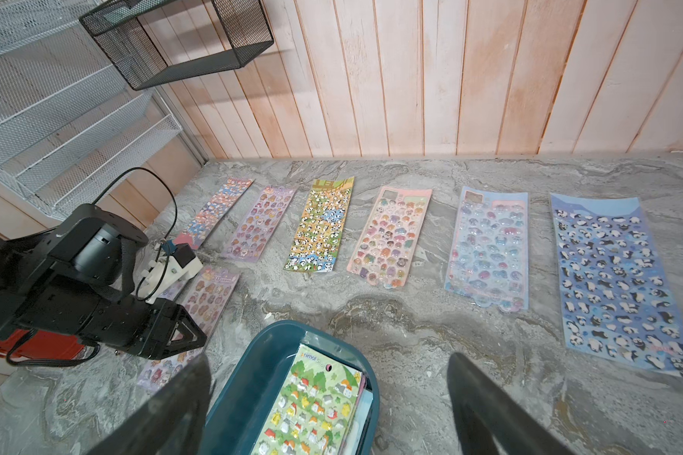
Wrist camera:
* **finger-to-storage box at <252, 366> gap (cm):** 26.1
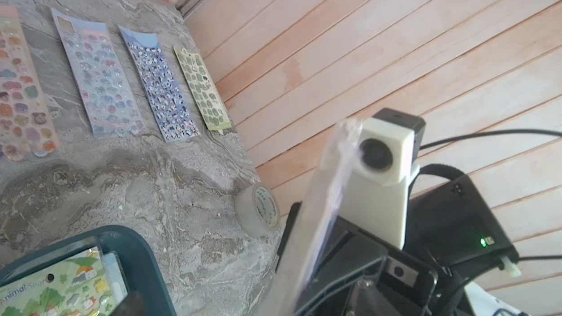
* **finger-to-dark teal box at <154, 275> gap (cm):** 27.7
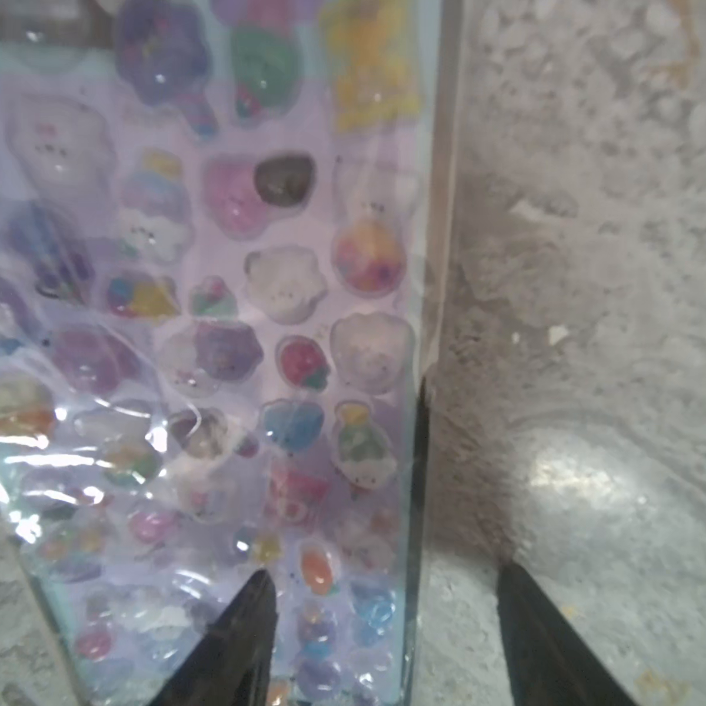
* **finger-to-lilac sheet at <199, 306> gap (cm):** 7.3
